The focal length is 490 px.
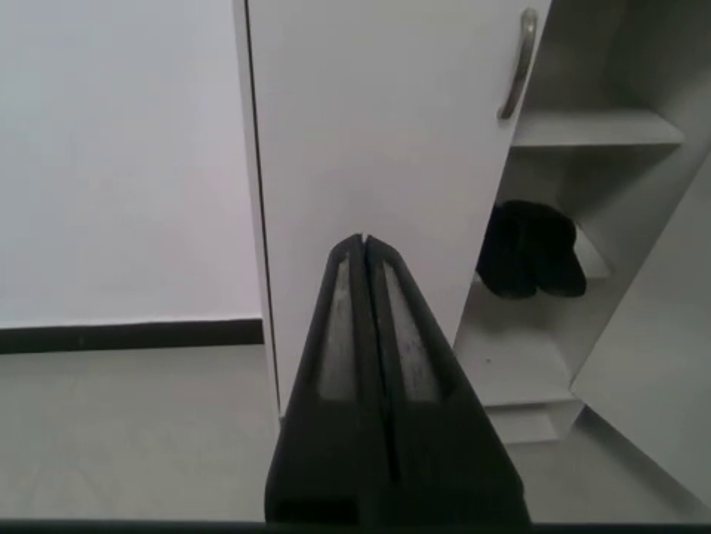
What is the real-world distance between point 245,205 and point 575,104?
0.482 metres

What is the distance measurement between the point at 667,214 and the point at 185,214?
66.2cm

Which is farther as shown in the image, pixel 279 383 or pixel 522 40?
pixel 279 383

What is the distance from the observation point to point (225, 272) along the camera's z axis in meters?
0.855

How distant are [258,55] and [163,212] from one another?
0.465 m

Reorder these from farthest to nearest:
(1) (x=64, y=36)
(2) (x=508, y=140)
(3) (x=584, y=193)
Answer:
(3) (x=584, y=193), (1) (x=64, y=36), (2) (x=508, y=140)

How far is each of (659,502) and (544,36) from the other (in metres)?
0.748

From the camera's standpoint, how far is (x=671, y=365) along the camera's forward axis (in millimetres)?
625

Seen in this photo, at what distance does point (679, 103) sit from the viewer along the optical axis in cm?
57.3

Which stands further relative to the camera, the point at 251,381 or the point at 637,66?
the point at 251,381

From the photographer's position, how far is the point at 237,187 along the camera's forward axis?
744 millimetres

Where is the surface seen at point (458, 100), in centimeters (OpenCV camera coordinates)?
(8.6, -14.1, 41.9)

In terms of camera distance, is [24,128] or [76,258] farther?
[76,258]

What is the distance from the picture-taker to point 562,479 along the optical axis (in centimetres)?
82.6

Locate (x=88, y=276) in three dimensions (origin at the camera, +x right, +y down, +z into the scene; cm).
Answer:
(-47.1, 1.7, 82.3)

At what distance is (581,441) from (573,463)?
5.0cm

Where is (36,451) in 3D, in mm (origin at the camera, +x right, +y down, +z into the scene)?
(-541, 313, 780)

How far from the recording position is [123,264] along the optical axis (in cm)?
81.6

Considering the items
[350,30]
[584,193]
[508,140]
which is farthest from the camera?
[584,193]

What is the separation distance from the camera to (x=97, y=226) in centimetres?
75.8

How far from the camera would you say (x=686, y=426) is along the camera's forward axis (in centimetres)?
63.5

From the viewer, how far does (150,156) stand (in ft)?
2.278

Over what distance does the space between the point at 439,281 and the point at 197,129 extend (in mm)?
399
